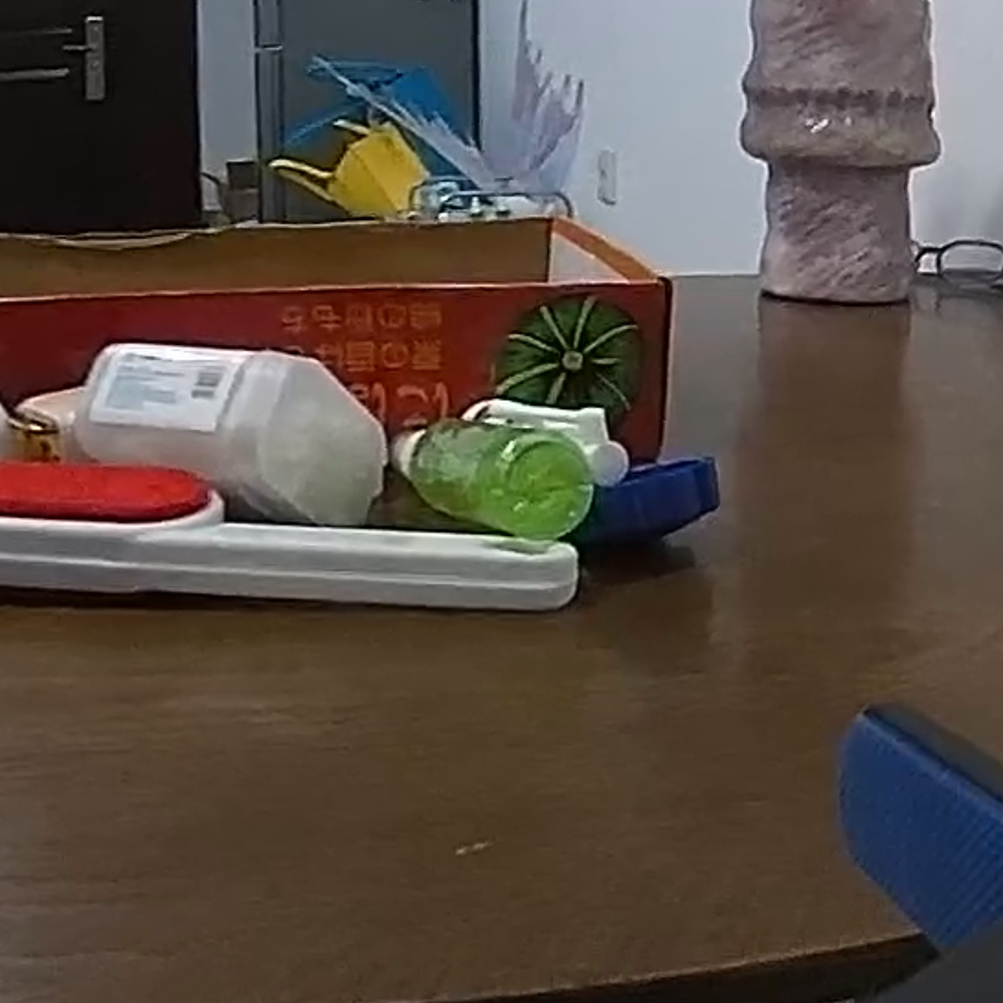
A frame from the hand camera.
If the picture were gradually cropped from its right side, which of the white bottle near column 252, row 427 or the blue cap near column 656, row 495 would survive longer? The white bottle.
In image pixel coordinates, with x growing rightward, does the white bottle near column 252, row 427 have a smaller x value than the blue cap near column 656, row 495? Yes.
